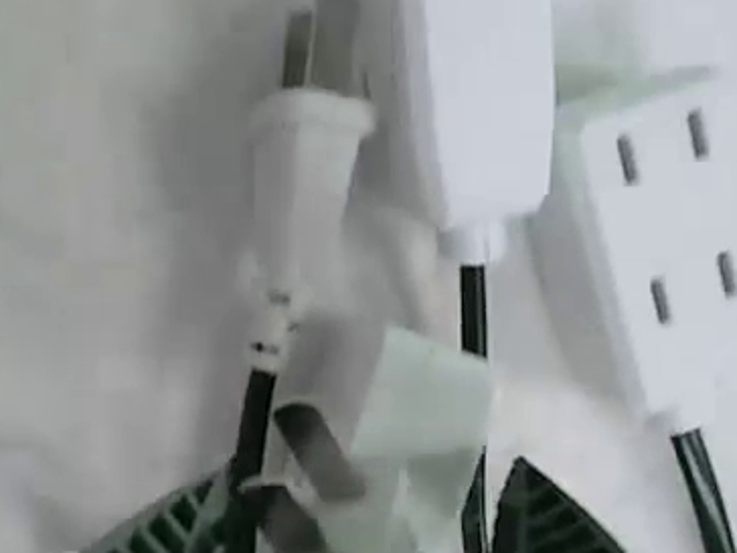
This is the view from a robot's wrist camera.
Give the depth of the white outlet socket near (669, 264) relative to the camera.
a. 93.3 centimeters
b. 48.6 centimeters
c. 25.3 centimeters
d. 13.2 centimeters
d.

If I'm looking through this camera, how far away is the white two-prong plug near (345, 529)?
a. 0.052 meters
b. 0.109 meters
b.

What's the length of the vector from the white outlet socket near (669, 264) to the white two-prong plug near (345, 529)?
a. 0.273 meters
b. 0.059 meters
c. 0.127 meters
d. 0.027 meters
b.

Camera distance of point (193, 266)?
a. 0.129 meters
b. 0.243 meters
a.

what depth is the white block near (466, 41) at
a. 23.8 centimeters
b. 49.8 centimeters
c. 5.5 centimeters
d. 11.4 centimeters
d.

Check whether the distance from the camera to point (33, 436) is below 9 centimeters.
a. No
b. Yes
a.

